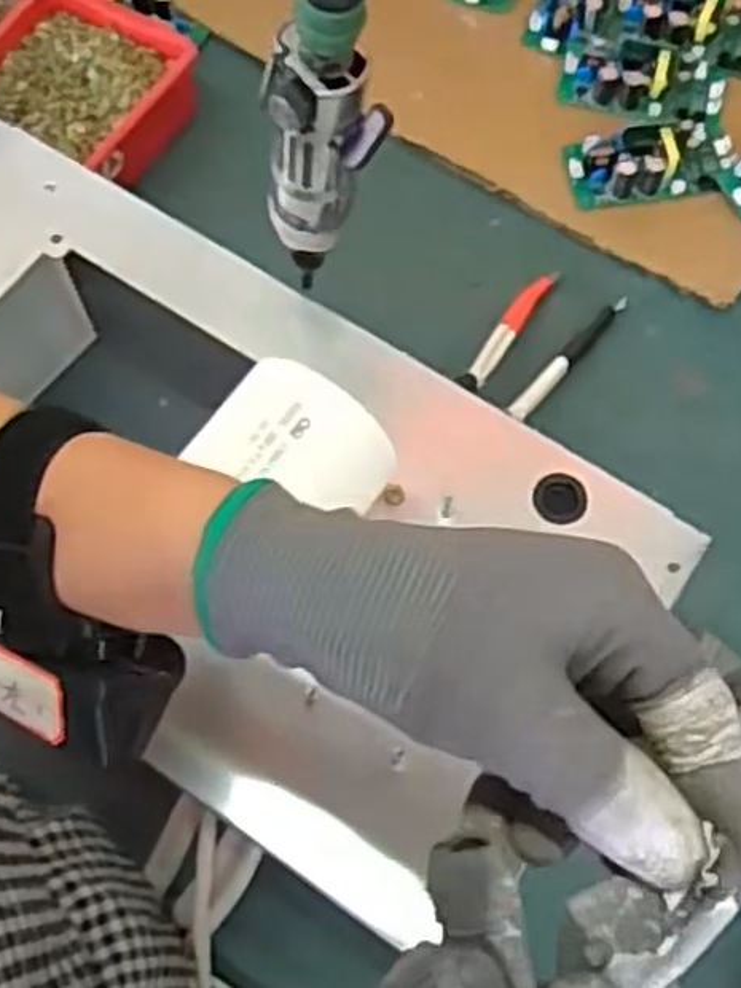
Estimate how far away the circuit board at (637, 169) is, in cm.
74.5
